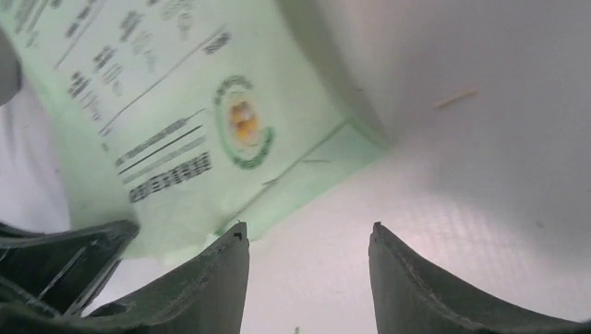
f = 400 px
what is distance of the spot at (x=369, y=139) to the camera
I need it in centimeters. Roughly 16.9 centimeters from the viewpoint.
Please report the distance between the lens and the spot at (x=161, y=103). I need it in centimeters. It's roughly 25.8 centimeters from the lens.
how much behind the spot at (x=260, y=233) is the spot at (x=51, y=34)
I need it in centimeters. 3.7 centimeters more distance.
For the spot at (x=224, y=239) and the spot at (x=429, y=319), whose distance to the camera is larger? The spot at (x=224, y=239) is further away.
